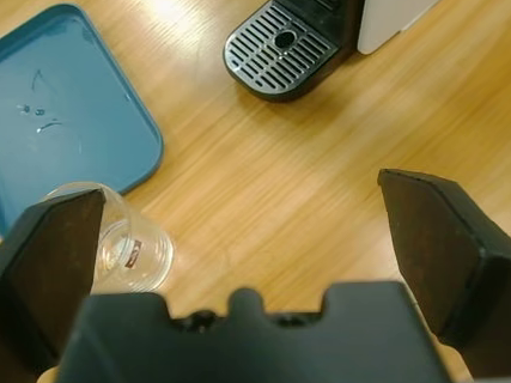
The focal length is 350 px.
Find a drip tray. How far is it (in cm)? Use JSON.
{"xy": [273, 52], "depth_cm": 30.3}
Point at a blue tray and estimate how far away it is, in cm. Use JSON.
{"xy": [49, 114], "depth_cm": 35.3}
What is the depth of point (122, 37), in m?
0.367
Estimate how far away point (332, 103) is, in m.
0.308
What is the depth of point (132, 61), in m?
0.356
